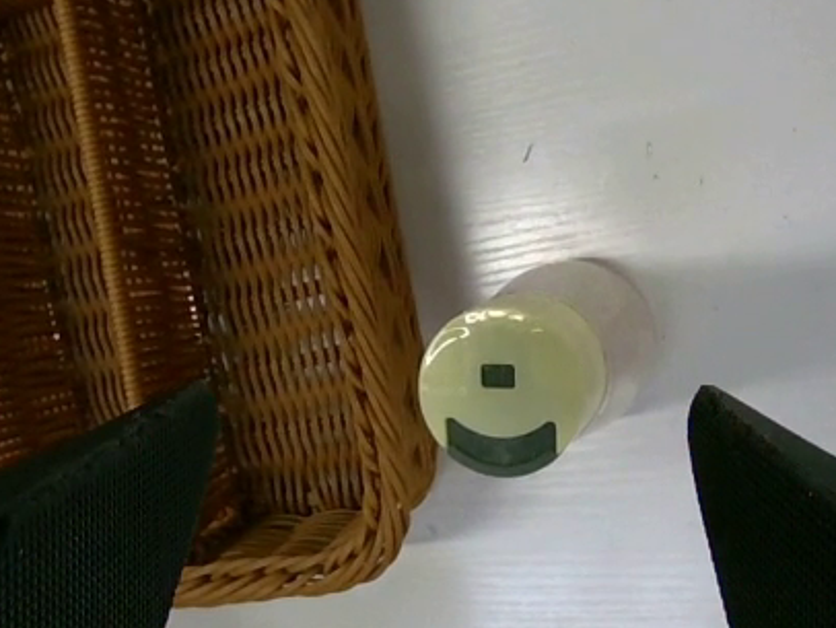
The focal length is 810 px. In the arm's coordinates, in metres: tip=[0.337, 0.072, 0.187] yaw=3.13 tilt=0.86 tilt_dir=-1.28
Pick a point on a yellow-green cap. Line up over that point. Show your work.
Yellow-green cap: pixel (511, 379)
Spot straight below the gripper: (544, 356)
Error right in the picture ≈ -0.009 m
Error up in the picture ≈ -0.006 m
Picture right, in the arm's axes = (cos(yaw), sin(yaw)) = (cos(3.13), sin(3.13)) = (-1.000, 0.012)
Picture up, in the arm's axes = (-sin(yaw), cos(yaw)) = (-0.012, -1.000)
Move = error right · picture right + error up · picture up = -0.009 · (-1.000, 0.012) + (-0.006) · (-0.012, -1.000) = (0.009, 0.006) m
New position = tip + move = (0.337, 0.072) + (0.009, 0.006) = (0.346, 0.078) m
Distance to move = √(0.009² + 0.006²) = 0.011 m
Lined up before the move (within 0.02 m)? 0.011 < 0.02, so yes
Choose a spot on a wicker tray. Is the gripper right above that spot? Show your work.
Wicker tray: pixel (99, 180)
Spot straight below the gripper: (544, 356)
Error right in the picture ≈ -0.189 m
Error up in the picture ≈ 0.054 m
Picture right, in the arm's axes = (cos(yaw), sin(yaw)) = (cos(3.13), sin(3.13)) = (-1.000, 0.012)
Picture up, in the arm's axes = (-sin(yaw), cos(yaw)) = (-0.012, -1.000)
Move = error right · picture right + error up · picture up = -0.189 · (-1.000, 0.012) + 0.054 · (-0.012, -1.000) = (0.188, -0.056) m
New position = tip + move = (0.337, 0.072) + (0.188, -0.056) = (0.525, 0.016) m
Distance to move = √(0.188² + (-0.056)²) = 0.196 m
Lined up (within 0.02 m)? 0.196 ≥ 0.02, so no
